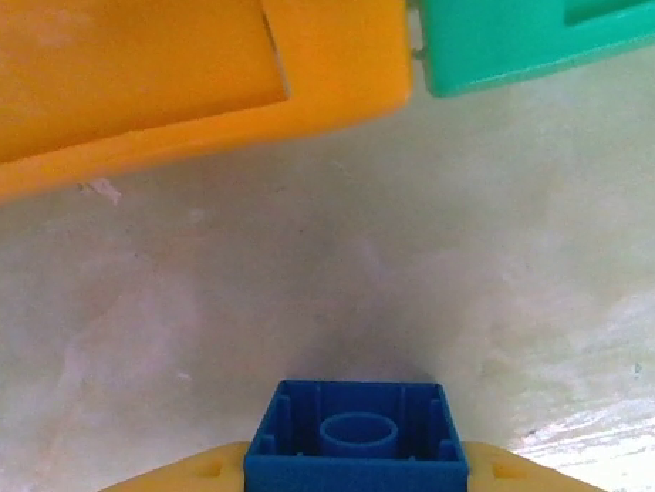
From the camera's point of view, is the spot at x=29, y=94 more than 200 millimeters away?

Nope

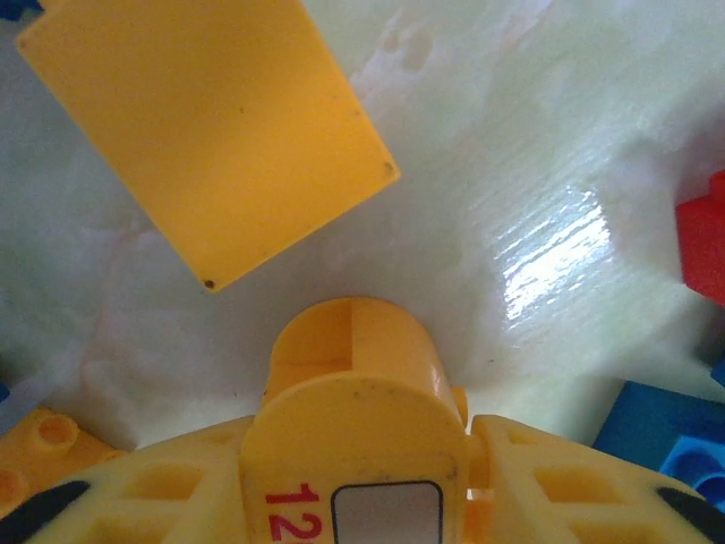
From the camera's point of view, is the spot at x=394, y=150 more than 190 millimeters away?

Nope

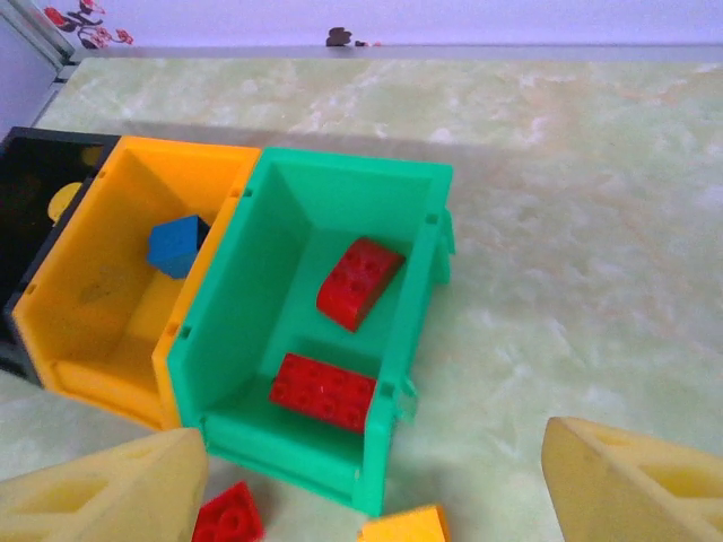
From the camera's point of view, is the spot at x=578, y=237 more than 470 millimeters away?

Nope

